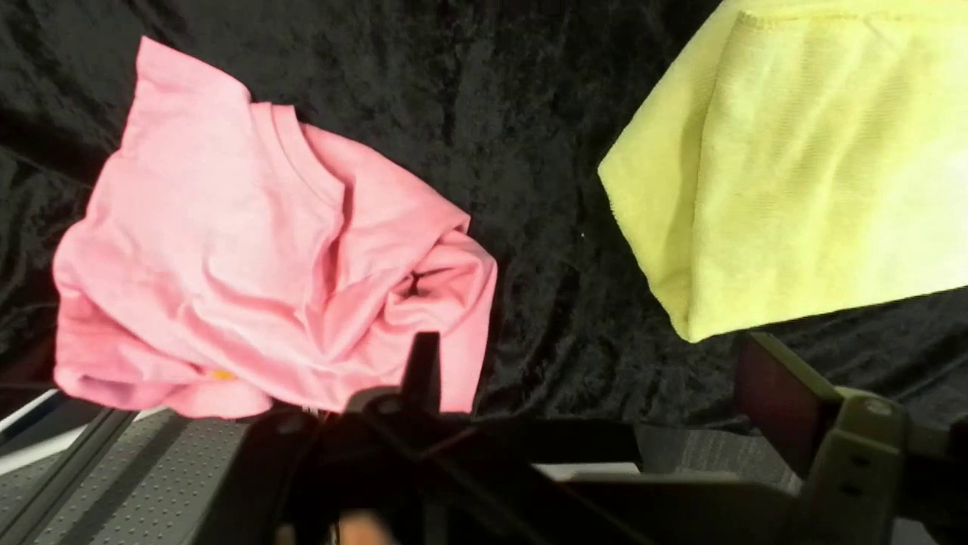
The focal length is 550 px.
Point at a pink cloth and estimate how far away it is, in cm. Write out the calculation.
Position in the image: (263, 256)
Endpoints: (88, 208), (480, 367)
Span in pixels = sqrt((480 - 88)^2 + (367 - 208)^2) = 423 px
Real span: about 22.7 cm
Distance = focal length * real span / span in pixels = 550 * 22.7 / 423 = 29.5 cm
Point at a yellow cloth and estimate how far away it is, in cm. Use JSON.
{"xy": [784, 167], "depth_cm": 26.0}
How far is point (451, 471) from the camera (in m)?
0.089
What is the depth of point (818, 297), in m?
0.288
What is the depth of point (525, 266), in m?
0.314
